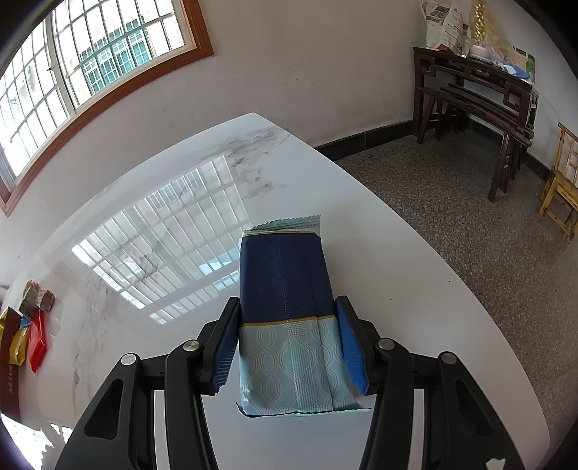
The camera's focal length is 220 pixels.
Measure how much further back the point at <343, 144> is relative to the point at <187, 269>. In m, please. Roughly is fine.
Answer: Estimated 1.17 meters.
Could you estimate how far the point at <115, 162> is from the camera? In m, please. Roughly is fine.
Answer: The point at <115, 162> sits about 0.79 meters away.
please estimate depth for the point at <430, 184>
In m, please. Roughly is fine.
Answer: That's 1.12 meters.
